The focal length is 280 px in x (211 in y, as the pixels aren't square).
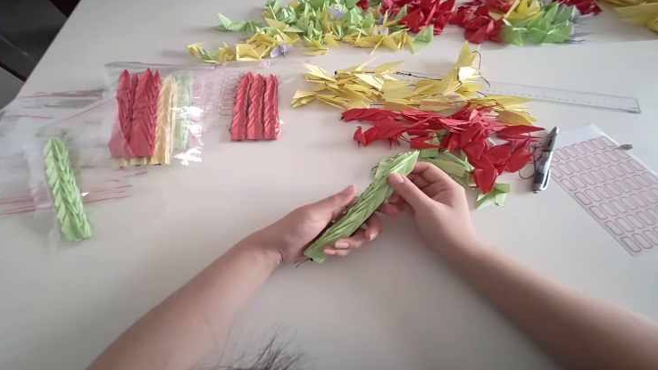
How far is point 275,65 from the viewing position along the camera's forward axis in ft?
1.50

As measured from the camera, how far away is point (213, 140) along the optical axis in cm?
39.8

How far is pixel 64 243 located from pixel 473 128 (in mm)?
544

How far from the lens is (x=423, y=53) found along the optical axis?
1.620ft

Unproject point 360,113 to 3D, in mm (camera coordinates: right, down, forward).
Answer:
(44, -136, 398)

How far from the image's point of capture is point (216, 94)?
1.413 ft

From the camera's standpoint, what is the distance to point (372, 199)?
302mm

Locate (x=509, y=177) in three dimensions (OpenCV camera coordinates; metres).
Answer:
(0.228, -0.014, 0.376)

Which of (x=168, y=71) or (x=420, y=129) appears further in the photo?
(x=168, y=71)

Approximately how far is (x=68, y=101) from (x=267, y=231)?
46.0 centimetres

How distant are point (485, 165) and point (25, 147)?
2.033 ft

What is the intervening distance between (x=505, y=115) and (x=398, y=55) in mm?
237

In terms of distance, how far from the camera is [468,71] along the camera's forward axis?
1.313 ft

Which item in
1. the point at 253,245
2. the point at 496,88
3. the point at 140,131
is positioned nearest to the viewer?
the point at 253,245

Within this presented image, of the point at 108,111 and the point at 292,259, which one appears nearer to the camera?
the point at 292,259

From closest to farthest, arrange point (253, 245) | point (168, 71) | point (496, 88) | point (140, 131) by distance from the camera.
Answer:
point (253, 245), point (140, 131), point (168, 71), point (496, 88)

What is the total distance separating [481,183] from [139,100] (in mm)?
466

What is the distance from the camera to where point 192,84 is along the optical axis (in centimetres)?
41.2

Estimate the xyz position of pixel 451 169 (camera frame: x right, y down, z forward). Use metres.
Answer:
(0.154, -0.027, 0.369)

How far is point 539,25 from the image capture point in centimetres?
49.4

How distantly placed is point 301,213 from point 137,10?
2.475 feet

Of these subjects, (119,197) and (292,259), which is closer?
(292,259)

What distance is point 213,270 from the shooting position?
274mm
